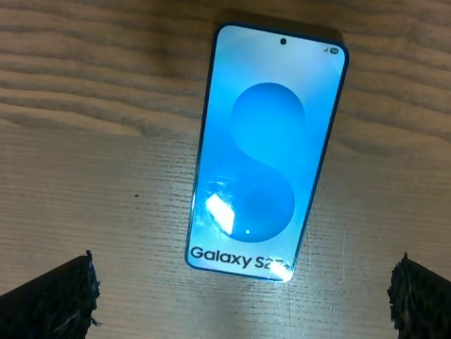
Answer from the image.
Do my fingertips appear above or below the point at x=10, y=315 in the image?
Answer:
above
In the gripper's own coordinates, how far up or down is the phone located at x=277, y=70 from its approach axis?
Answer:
4.6 cm up
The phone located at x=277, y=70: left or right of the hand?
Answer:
right
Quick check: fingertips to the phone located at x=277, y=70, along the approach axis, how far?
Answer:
10.5 cm
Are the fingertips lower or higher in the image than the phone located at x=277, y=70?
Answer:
lower
